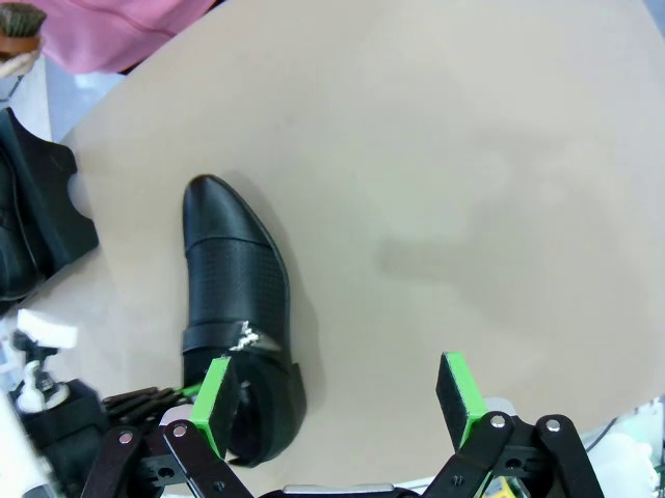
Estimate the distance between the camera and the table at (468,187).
About 320 mm.
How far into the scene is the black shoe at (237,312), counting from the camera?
About 326 mm.
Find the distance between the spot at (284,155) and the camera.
About 365 mm.
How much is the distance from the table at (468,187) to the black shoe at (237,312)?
About 234 mm.
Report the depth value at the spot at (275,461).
About 422 mm.
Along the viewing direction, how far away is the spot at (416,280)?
About 345 mm.
